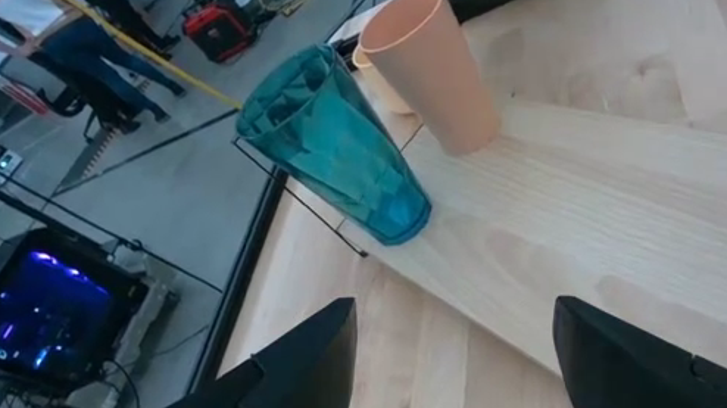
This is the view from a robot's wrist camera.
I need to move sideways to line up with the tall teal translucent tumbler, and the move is 3 inches left.
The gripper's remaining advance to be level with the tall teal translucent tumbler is 8 inches.
